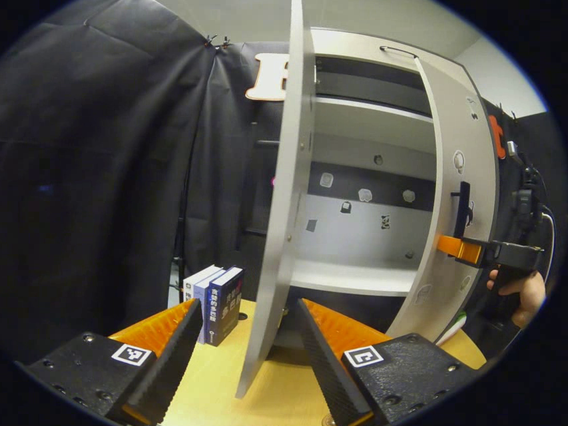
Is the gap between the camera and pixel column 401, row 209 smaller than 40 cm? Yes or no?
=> no
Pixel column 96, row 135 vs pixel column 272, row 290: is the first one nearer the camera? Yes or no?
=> no
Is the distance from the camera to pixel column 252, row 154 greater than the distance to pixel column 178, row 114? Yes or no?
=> yes
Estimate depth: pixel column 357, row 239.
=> 67.8 cm
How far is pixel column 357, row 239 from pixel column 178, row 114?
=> 78.7 cm
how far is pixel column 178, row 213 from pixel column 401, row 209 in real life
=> 78.9 cm
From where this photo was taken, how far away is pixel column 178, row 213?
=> 70.5 cm
